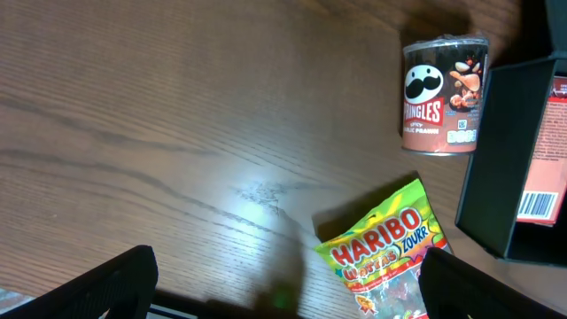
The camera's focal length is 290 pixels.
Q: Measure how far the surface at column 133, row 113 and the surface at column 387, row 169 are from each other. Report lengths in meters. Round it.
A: 0.30 meters.
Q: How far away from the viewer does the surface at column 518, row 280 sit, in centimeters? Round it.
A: 35 centimeters.
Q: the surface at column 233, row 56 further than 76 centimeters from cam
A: No.
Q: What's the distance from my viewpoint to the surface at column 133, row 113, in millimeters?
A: 337 millimeters.
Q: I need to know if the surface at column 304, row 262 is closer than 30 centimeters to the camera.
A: No.
